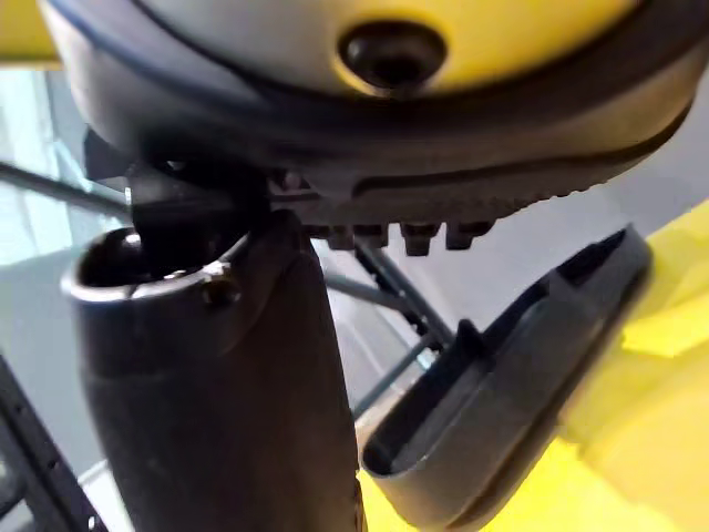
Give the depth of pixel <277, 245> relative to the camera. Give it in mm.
64 mm

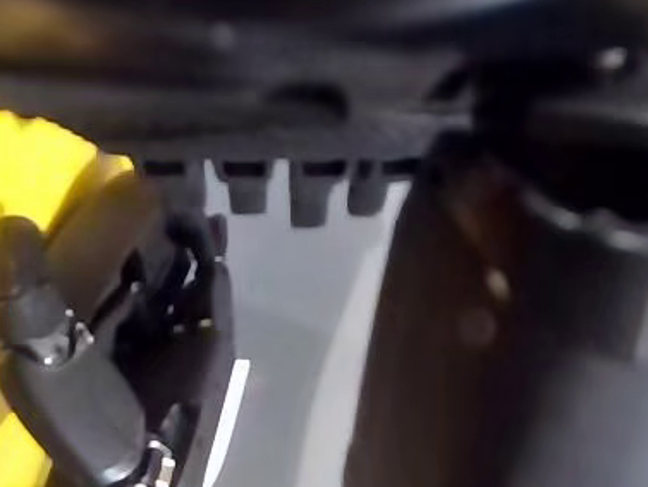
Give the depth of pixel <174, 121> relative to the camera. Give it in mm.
61 mm

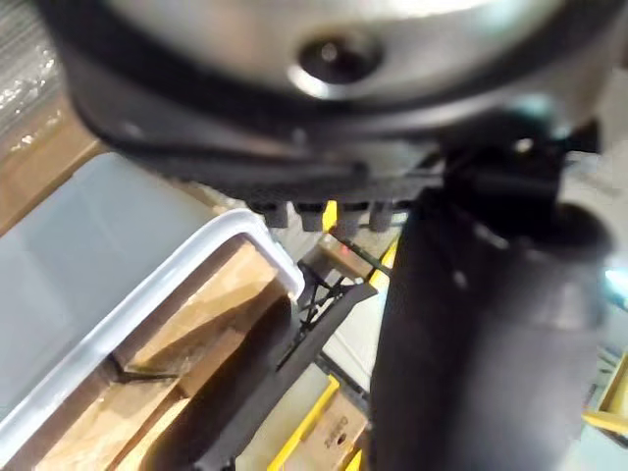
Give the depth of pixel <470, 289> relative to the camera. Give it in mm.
43 mm

